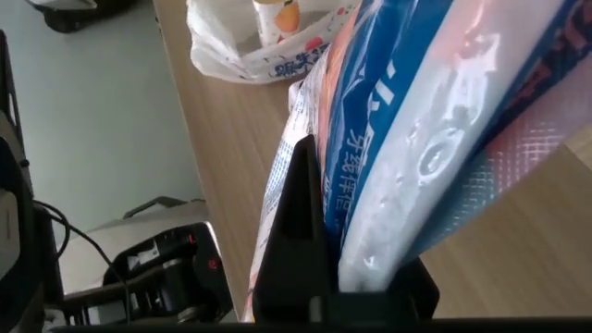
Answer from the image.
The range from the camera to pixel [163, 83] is 57.9 in.
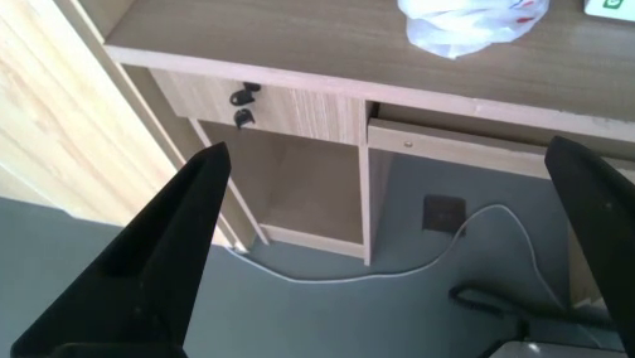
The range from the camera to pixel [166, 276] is 3.6 in.
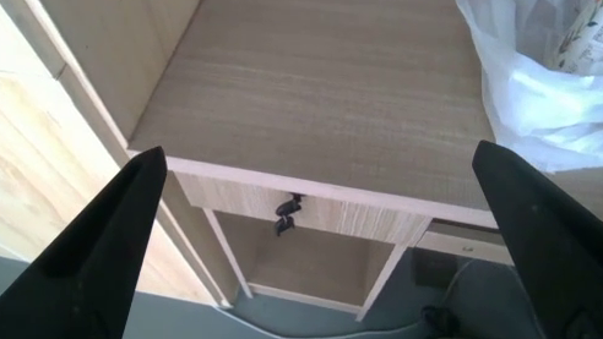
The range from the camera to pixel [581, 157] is 13.9 in.
